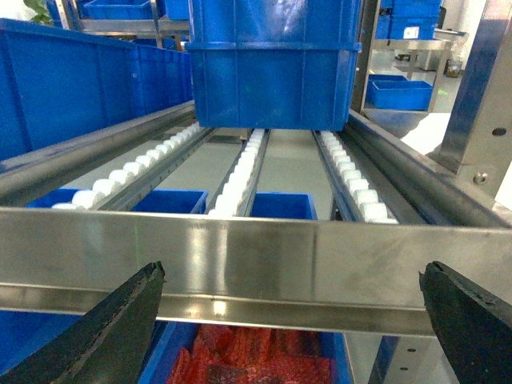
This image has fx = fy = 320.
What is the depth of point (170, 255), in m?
0.244
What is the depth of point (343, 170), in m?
0.435
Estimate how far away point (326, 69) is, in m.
0.628
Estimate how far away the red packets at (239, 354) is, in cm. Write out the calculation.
Real size ≈ 30.5 cm
Opposite edges: (179, 354), (319, 354)
Apparent size = 319 - 179 = 140 px
Depth = focal length · real size / apparent size = 320 · 30.5 / 140 = 69.7 cm
